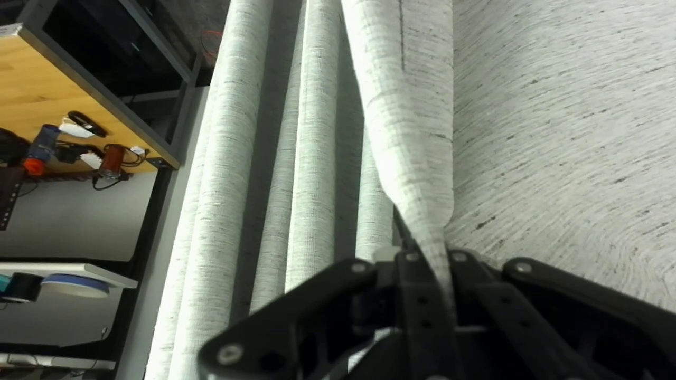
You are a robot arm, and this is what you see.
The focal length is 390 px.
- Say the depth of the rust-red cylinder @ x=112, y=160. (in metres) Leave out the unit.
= 1.604
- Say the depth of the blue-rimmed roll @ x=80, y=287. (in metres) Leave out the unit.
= 1.346
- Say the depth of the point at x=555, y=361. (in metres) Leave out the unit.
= 0.075
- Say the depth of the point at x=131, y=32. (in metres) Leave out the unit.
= 1.653
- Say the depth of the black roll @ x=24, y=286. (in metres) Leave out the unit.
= 1.392
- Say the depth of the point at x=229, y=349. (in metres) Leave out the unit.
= 0.088
